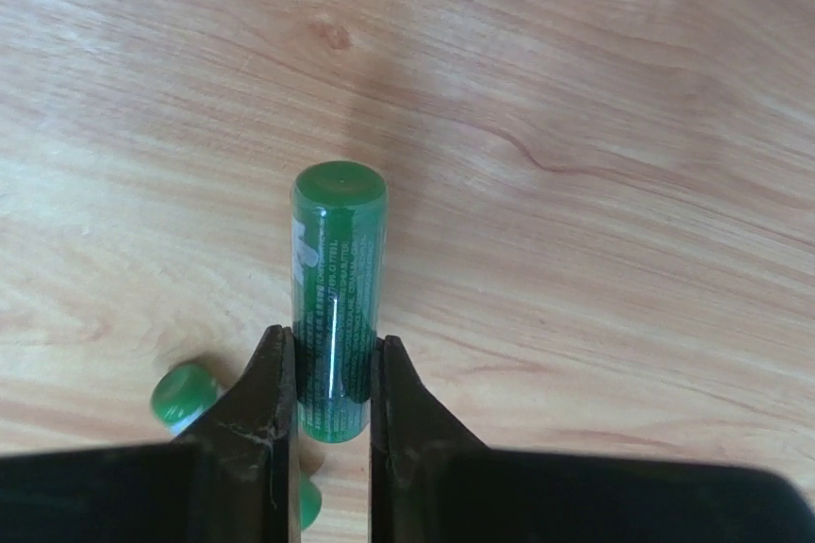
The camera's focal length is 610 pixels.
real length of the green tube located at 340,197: 2 in
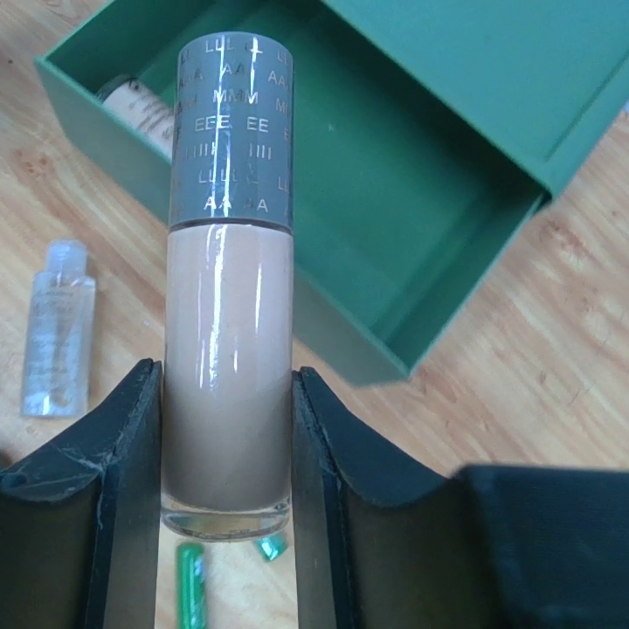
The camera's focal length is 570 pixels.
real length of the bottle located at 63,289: 5 in
